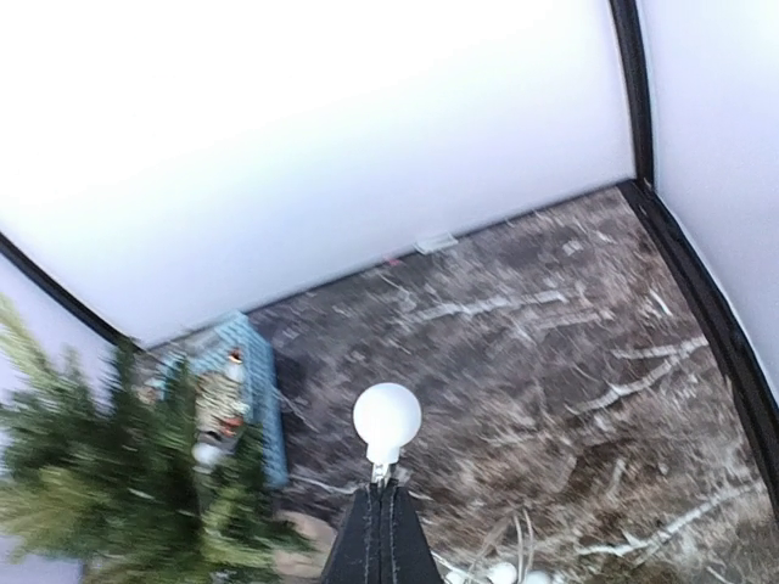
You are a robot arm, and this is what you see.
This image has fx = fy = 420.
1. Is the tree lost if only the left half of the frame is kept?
no
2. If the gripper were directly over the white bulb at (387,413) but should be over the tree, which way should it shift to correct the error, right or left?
left
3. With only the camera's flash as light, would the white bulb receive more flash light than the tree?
yes
